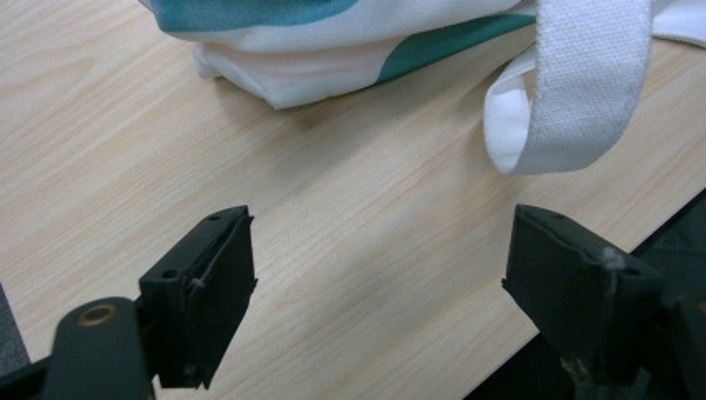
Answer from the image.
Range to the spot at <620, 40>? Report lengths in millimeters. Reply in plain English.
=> Somewhere near 76 millimetres.
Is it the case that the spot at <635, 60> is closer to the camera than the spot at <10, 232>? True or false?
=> true
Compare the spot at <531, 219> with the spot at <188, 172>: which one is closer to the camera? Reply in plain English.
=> The spot at <531, 219> sits closer.
